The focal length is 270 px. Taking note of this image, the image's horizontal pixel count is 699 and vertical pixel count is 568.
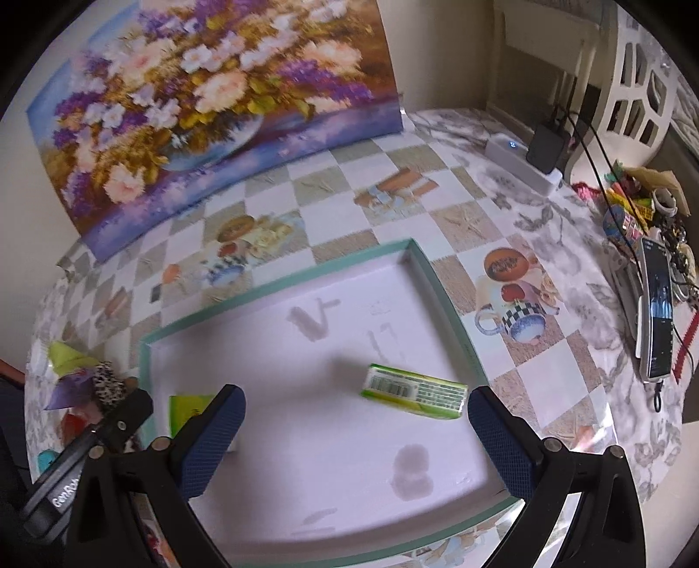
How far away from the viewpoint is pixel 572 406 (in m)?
0.170

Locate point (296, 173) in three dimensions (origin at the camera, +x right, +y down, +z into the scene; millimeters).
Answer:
(-78, -183, 327)

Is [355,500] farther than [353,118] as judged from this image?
No

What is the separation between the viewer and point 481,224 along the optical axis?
0.851ft

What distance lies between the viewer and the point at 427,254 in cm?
25.1

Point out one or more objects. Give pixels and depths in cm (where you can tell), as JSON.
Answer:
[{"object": "power strip", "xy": [520, 164], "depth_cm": 27.3}, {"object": "phone", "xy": [655, 315]}]

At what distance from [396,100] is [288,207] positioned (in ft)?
0.768

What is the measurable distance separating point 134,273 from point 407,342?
390mm

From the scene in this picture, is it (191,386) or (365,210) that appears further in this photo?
(365,210)

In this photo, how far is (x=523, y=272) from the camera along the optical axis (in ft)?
0.755

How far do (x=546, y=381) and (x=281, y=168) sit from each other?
411mm

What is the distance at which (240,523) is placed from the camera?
0.160 meters

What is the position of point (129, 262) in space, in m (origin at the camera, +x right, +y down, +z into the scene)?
(-0.359, -0.072, 0.314)

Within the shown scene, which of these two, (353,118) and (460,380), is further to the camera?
(353,118)

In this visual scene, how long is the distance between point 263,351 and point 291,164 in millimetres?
270

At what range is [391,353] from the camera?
21.2 centimetres

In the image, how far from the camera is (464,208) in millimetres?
271

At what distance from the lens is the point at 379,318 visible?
0.226 meters
